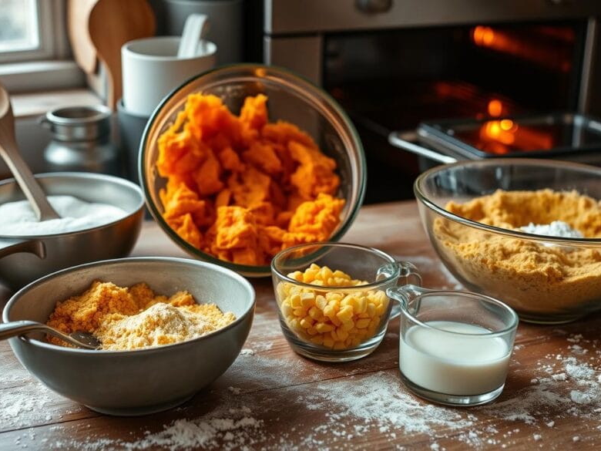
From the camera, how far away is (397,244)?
1261 millimetres

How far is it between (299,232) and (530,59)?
45.8 inches

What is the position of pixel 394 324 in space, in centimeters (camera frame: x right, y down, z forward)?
(12, 12, 105)

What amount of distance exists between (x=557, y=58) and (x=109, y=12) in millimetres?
1060

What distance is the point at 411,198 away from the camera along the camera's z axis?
75.4 inches

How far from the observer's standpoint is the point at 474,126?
1.57 meters

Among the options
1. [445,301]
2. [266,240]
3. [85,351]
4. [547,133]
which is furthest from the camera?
[547,133]

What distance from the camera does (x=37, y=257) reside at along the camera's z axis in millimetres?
1037

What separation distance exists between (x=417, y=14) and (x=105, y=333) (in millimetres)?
1161

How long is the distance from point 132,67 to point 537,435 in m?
0.88

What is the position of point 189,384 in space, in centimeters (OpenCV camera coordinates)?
(-11, 15, 82)

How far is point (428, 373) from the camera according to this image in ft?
2.83

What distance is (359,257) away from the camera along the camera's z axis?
1028mm

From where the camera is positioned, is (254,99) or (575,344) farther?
(254,99)

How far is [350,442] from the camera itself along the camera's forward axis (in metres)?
0.80

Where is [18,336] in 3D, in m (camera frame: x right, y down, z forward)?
(-0.26, 0.10, 0.79)

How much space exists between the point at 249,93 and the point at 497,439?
24.8 inches

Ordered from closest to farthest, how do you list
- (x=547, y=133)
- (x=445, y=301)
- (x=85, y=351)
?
(x=85, y=351)
(x=445, y=301)
(x=547, y=133)

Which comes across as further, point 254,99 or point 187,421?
point 254,99

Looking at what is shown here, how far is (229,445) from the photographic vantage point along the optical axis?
2.63 feet

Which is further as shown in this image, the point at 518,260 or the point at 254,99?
the point at 254,99

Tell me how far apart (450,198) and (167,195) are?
0.39 m

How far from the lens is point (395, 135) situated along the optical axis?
145cm
